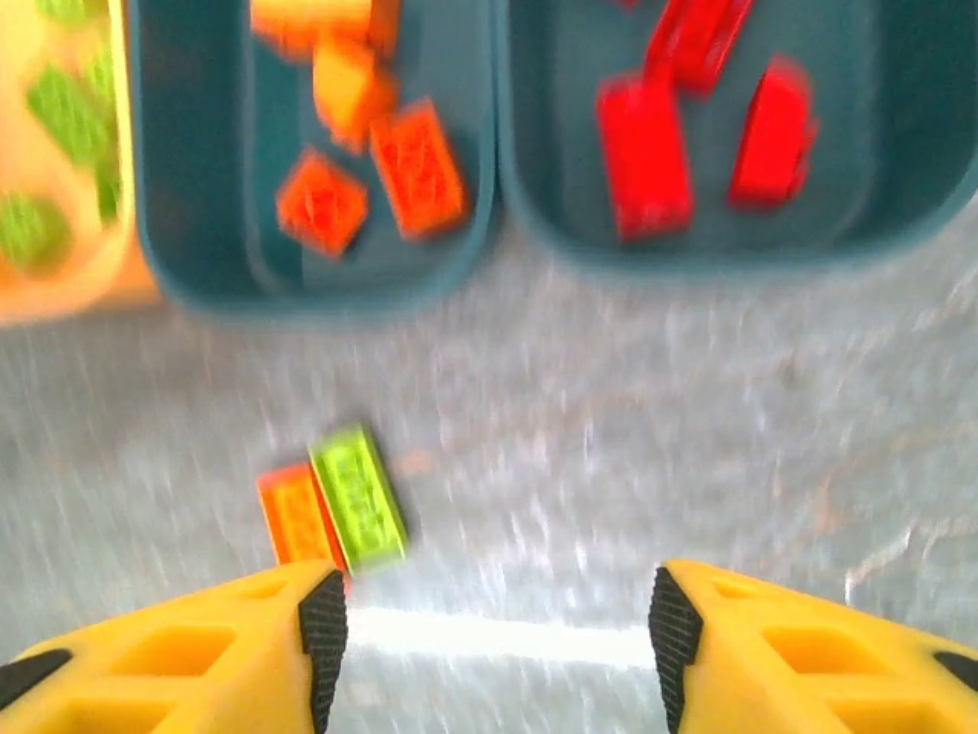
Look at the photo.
Is the lime green brick @ (35,233) on the left or right of the gripper as seen in the photo?
Answer:
left
Up or down in the image to point at the orange brick @ (408,144)?
Answer:
up
Along the gripper's pointing direction, how far is the fingertip plane from the light orange container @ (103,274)?
Answer:
191 mm
Tell me the distance from the viewpoint to the orange brick @ (408,144).
Answer:
277 mm
need to line the fingers up with the orange brick @ (408,144), which way, left or right?
Answer:
left
